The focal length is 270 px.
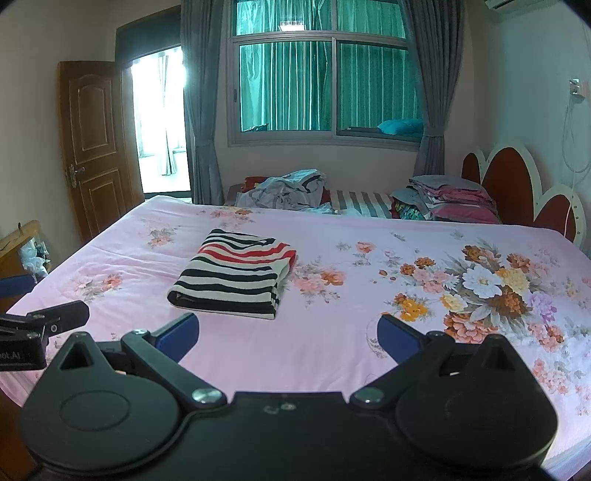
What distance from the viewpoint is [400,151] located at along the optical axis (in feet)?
6.850

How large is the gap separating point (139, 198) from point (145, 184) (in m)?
1.039

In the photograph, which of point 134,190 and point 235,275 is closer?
point 235,275

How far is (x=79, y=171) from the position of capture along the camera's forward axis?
1736mm

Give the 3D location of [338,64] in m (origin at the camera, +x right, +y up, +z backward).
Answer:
(0.362, 1.554, -1.892)

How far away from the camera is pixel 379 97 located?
2129 mm

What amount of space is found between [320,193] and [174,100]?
9.776ft

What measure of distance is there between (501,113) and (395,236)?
5.381 ft

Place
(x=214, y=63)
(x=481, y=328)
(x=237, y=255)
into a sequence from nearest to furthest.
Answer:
1. (x=481, y=328)
2. (x=237, y=255)
3. (x=214, y=63)

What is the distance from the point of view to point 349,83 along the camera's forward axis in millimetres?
2060

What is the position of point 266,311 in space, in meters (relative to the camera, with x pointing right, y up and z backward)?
(-0.053, -0.111, -0.514)

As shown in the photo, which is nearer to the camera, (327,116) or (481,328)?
(481,328)

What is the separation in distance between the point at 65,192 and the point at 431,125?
121.62 inches

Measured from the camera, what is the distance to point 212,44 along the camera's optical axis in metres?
1.695

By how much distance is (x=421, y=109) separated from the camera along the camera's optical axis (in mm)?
1865

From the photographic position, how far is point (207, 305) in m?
0.515

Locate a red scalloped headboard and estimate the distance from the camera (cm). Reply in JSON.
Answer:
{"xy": [517, 177], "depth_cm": 124.2}

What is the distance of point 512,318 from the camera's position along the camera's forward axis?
18.27 inches

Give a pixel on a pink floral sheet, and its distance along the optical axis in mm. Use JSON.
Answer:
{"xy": [480, 281], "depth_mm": 596}
